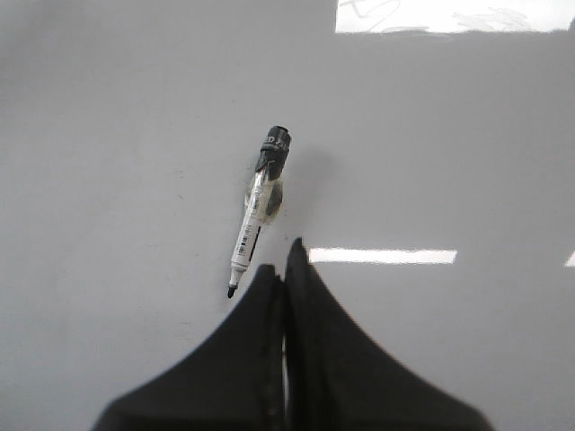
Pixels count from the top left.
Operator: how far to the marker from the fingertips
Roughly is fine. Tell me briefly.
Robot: Around 226 mm to the marker.
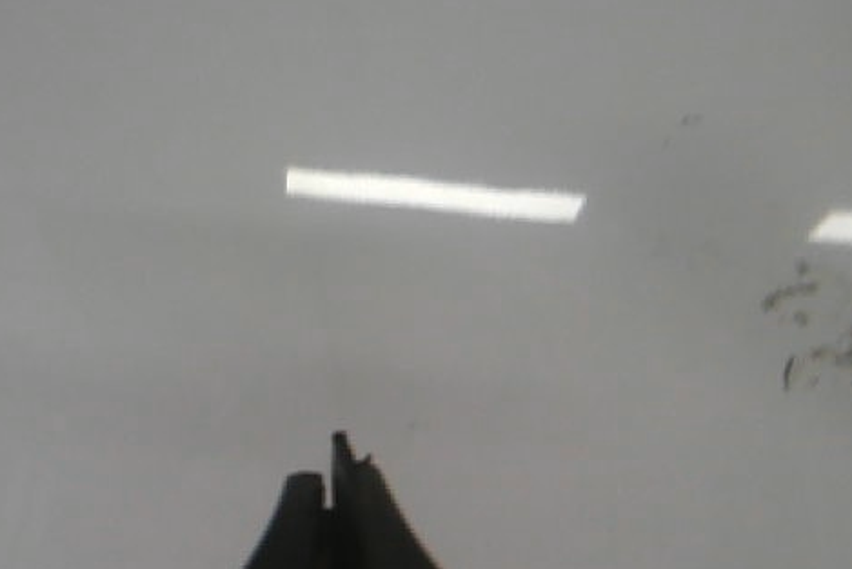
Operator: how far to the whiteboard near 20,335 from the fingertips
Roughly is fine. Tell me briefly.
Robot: Around 300 mm to the whiteboard near 20,335.
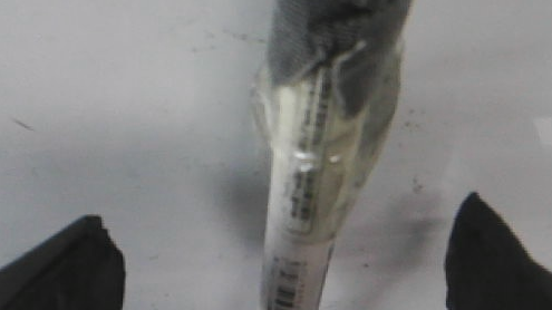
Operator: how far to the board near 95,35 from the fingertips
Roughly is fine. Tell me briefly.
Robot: Around 65 mm to the board near 95,35.
